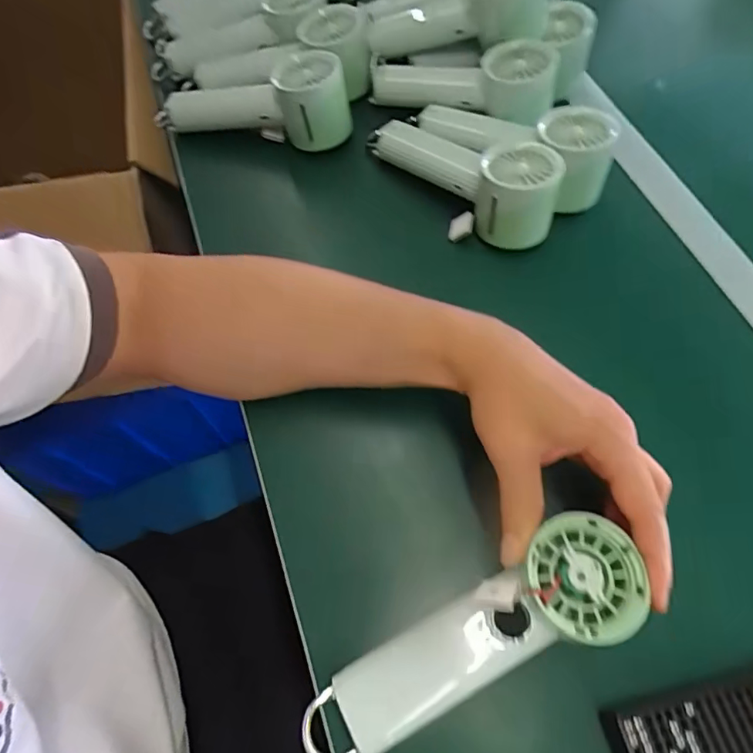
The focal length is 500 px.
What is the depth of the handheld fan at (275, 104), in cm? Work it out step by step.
Edges: (157, 123), (344, 75)
True size ≈ 17.9 cm
Apparent size = √((344 − 157)² + (123 − 75)²) = 193 px
Distance from the camera = focal length × true size ÷ apparent size = 500 × 17.9 ÷ 193 = 46.4 cm
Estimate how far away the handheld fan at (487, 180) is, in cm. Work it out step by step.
Edges: (368, 145), (564, 175)
True size ≈ 16.9 cm
Apparent size = √((564 − 368)² + (175 − 145)²) = 198 px
Distance from the camera = focal length × true size ÷ apparent size = 500 × 16.9 ÷ 198 = 42.7 cm
